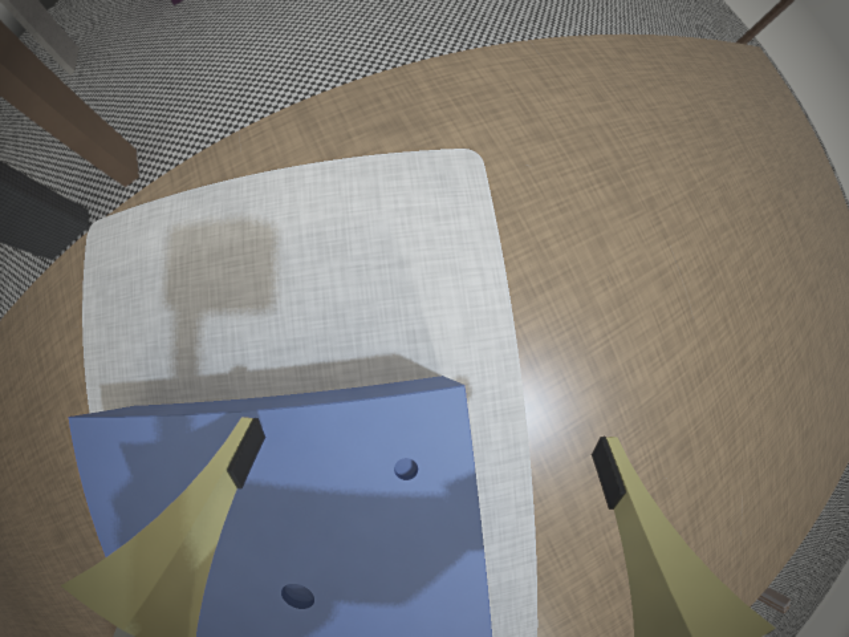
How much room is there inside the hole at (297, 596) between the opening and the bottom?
Approximately 0.5 centimeters.
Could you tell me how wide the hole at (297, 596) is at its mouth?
Approximately 1.4 centimeters.
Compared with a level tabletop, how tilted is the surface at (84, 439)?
Approximately 0 degrees.
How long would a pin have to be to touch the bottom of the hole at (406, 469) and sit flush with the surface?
Approximately 0.5 centimeters.
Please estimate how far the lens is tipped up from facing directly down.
Approximately 8 degrees.
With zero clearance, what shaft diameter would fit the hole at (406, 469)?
Approximately 0.8 centimeters.
